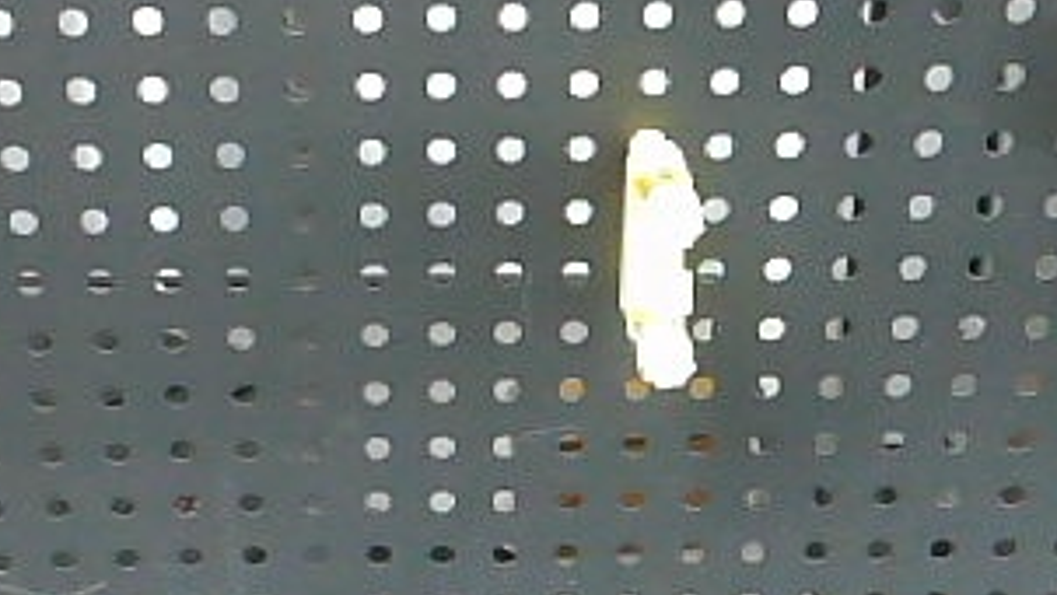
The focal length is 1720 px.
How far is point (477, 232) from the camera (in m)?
0.399
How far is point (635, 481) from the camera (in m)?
0.427
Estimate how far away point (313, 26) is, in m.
0.375
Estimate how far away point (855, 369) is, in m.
0.413
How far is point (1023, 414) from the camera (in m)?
0.424
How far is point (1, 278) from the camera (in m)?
0.396
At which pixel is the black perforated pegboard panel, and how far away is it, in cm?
(152, 278), 39.9 cm
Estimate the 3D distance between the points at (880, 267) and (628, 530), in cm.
9.1
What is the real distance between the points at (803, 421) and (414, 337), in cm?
9.7
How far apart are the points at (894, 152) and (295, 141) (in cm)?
13.5
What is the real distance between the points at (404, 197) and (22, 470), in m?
0.117
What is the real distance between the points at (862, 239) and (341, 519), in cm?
14.5
